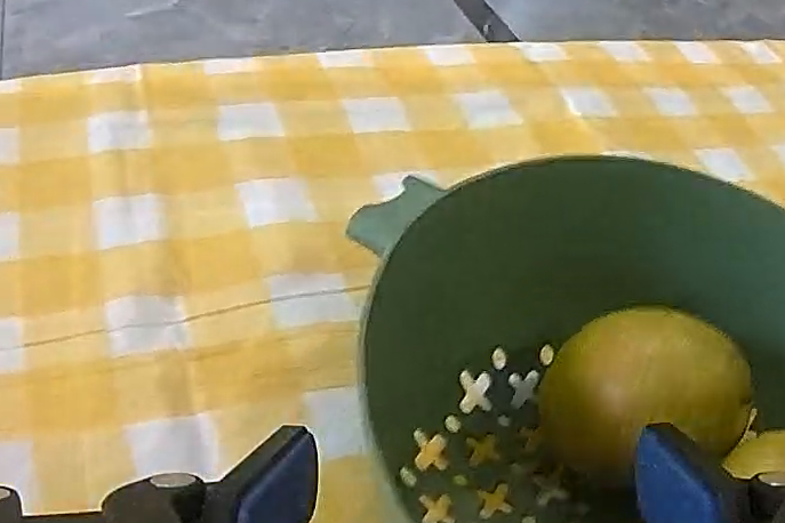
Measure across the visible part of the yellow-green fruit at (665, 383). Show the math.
Actual span ≈ 7.0 cm
Endpoints: (543, 427), (743, 356)
Span in the image = sqrt((743 - 543)^2 + (427 - 356)^2) = 212 px
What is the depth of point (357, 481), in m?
0.27
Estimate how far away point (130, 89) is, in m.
0.39
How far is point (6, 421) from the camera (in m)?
0.25
